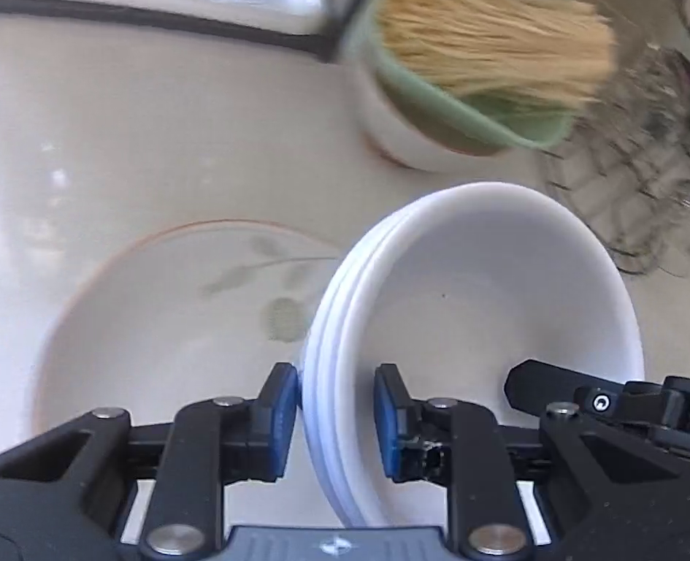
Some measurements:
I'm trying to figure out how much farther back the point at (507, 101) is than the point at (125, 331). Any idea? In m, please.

0.078 m

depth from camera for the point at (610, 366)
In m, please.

0.181 m

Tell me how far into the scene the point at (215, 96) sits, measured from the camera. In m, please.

0.344 m

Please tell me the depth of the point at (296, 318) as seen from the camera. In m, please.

0.276 m

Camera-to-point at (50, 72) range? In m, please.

0.301 m

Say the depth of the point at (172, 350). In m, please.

0.249 m

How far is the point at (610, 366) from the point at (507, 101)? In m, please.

0.191 m

